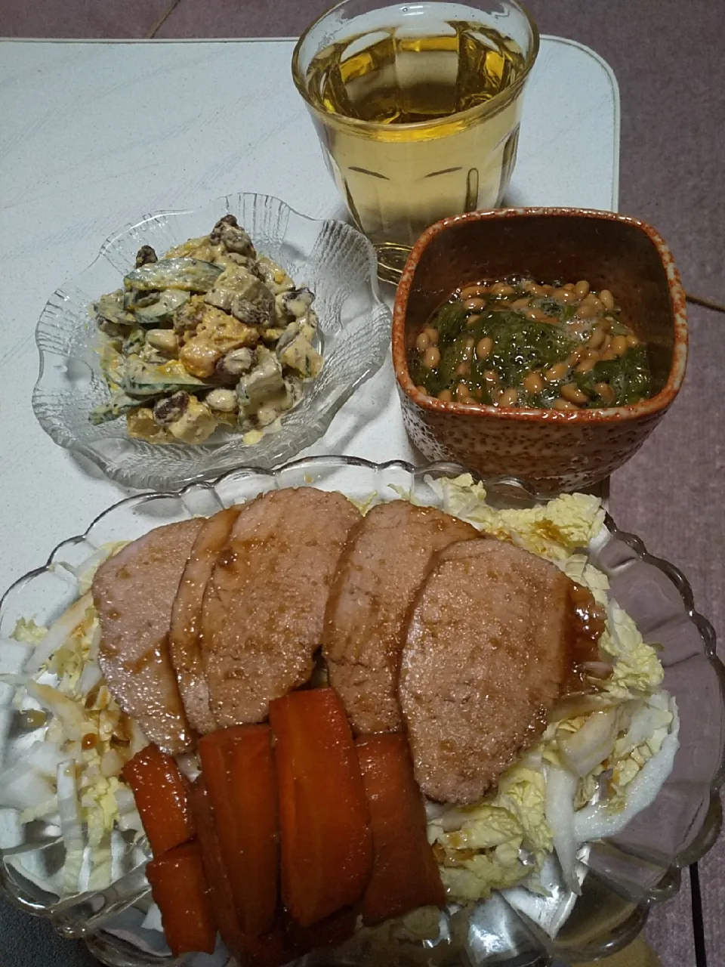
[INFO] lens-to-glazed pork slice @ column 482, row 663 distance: 33.0 cm
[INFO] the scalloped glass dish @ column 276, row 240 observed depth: 46.2 cm
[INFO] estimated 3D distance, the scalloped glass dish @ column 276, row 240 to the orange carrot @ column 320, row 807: 24.9 cm
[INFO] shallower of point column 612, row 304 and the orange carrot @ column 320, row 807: The orange carrot @ column 320, row 807
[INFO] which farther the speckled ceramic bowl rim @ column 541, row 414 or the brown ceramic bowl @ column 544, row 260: The brown ceramic bowl
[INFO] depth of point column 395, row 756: 32.3 cm
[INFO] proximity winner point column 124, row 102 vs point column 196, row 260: Point column 196, row 260
